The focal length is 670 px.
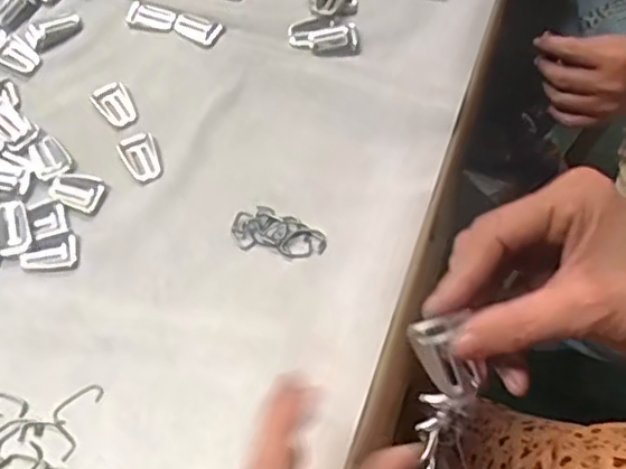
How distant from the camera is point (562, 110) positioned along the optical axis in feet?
2.049

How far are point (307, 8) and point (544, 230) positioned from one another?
37.3cm

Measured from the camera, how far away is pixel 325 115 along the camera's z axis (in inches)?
20.79

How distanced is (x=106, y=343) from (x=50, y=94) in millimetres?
217

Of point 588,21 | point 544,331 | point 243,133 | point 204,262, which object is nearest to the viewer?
point 544,331

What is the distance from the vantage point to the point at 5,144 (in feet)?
1.676

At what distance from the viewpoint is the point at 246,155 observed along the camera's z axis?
51.5 centimetres

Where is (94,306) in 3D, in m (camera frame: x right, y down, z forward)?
(-0.150, 0.049, 0.461)

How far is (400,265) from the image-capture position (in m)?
0.474

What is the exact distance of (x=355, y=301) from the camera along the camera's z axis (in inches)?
18.21

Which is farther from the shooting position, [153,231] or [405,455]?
[153,231]

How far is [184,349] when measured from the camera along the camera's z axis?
0.451 meters

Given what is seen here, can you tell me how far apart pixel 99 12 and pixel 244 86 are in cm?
15.3

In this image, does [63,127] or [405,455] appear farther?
[63,127]

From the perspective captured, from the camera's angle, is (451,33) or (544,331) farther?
(451,33)

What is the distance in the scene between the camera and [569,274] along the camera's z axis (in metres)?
0.262

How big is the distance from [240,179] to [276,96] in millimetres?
80

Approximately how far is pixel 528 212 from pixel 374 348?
205 mm

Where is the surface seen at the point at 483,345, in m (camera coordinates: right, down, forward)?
(0.067, 0.044, 0.266)

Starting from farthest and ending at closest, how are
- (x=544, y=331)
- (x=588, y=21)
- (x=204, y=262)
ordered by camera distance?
(x=588, y=21)
(x=204, y=262)
(x=544, y=331)

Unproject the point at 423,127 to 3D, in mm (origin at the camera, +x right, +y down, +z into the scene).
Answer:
(85, -83, 519)

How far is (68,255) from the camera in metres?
0.475

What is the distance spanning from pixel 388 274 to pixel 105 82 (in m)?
0.277
